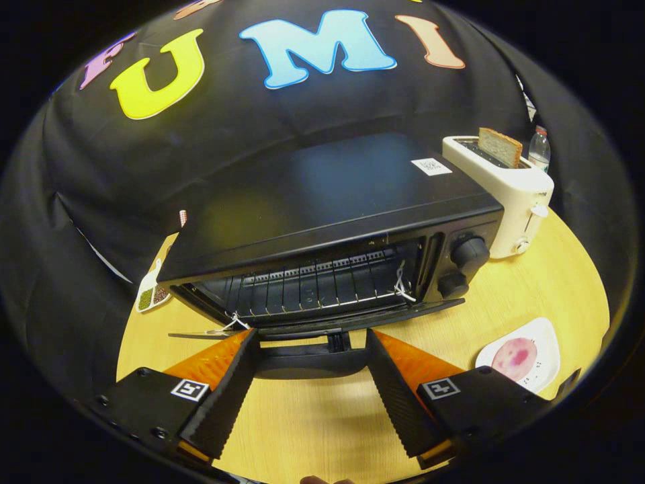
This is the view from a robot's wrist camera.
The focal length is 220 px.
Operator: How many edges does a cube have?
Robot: Twelve edges
Operator: How far from the camera would you say pixel 262,171 is?
Robot: 287 mm
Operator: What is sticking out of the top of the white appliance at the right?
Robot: A slice of bread
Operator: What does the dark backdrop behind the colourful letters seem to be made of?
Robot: It seems to be made of black fabric.
Operator: Which is the more faraway one, pixel 146,241 or the black toaster oven near 338,222?
Robot: pixel 146,241
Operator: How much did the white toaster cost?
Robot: Can't tell from the photo
